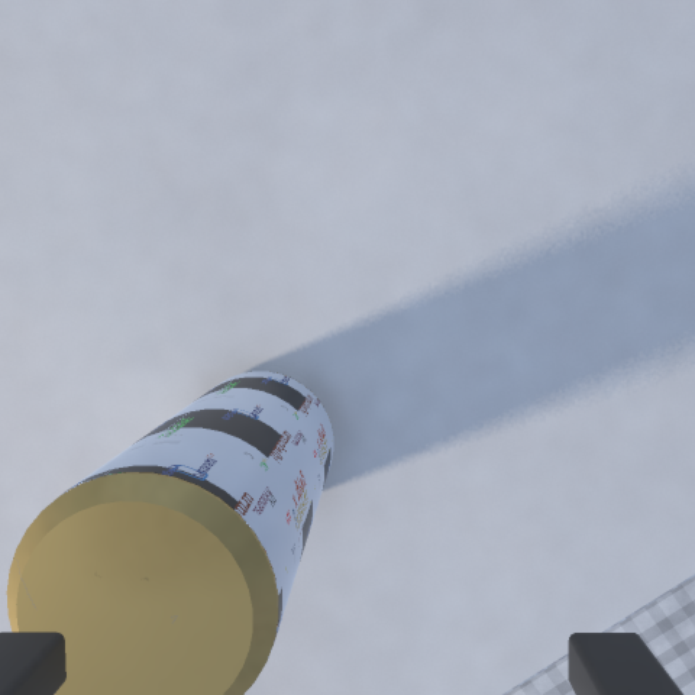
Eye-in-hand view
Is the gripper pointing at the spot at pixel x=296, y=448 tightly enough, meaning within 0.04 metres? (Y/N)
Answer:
Y
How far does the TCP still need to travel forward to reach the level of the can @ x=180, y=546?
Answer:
Around 2.3 centimetres
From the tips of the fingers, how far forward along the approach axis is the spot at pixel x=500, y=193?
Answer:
Around 15.2 centimetres
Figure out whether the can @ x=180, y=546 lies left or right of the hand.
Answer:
Left
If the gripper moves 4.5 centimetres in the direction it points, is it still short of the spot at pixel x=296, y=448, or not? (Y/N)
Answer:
Y
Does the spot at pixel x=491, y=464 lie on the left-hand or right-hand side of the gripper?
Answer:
Right
